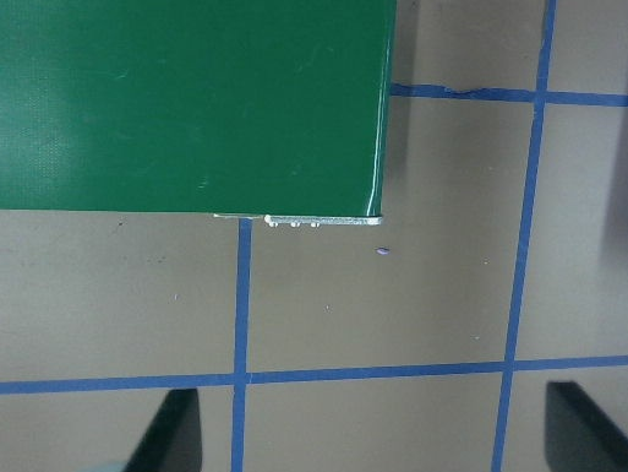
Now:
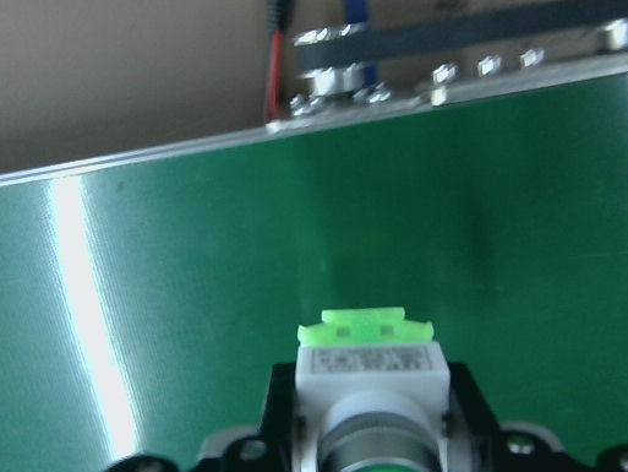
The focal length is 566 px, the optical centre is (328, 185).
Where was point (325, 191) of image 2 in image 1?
[211, 6]
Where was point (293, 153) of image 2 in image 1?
out of view
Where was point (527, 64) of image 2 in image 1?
out of view
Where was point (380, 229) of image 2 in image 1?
[235, 35]
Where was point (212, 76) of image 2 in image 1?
out of view
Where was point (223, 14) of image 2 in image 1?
out of view
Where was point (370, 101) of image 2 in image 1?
out of view
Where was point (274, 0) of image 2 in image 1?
out of view
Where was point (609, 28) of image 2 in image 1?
out of view
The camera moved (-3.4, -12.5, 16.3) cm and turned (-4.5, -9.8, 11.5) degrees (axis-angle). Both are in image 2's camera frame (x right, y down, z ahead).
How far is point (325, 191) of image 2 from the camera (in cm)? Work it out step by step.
Match in image 1: (211, 6)
Lens distortion: small
With the camera's turn undone = (211, 6) rotated by (4.5, 9.8, -11.5) degrees = (270, -21)
Shift in y = -21 - 191 = -212 px
Pixels from centre = -21 - 185 = -206 px
Depth = (focal length * move down - pixels from centre * move ahead) / shift = (566 * (-12.5) - (-206) * 16.3) / (-212) = (-7075 - (-3357.8)) / (-212) = -3717.2 / (-212) = 17.5 cm
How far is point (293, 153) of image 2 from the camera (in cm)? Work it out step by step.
Match in image 1: out of view, so can't triangulate
Estimated depth: about 17.1 cm
